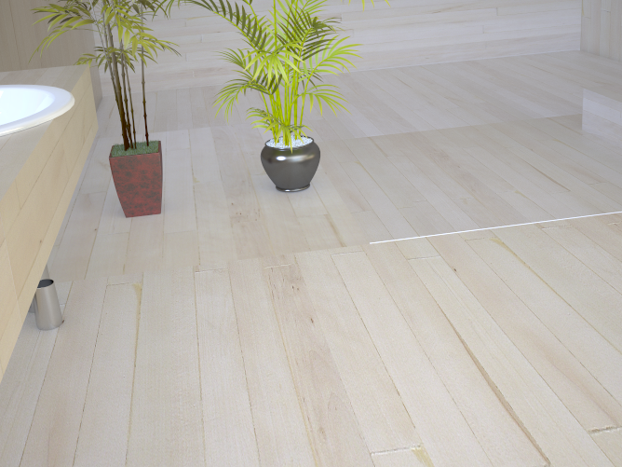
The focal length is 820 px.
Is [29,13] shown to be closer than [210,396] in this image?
No

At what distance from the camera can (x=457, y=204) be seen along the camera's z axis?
13.2ft

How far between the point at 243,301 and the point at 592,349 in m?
1.02

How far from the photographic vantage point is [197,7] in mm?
7222

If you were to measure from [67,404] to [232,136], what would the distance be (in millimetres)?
2639

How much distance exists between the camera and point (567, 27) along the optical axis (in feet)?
25.7

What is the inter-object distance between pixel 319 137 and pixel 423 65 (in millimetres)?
2644

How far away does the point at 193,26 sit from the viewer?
7.27 meters

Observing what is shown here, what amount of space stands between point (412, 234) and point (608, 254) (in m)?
1.12

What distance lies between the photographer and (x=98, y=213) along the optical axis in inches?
135

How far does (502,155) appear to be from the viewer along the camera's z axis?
15.6 feet

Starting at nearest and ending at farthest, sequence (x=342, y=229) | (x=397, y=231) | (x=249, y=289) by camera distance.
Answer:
(x=249, y=289) < (x=342, y=229) < (x=397, y=231)

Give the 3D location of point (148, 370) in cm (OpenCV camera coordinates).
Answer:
(-43, 36, 220)

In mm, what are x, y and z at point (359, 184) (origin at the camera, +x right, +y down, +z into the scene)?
(263, -267, 4429)

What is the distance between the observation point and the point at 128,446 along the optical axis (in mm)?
1890

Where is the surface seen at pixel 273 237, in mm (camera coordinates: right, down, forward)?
(-139, 13, 3044)

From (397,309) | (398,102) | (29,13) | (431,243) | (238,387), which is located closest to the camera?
(238,387)

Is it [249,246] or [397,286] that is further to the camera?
[249,246]

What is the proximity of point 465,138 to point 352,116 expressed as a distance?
3.50 feet

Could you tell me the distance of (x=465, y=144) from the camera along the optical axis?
501 cm

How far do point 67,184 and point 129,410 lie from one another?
66cm

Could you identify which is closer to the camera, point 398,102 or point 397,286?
point 397,286

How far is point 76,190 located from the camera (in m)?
3.77
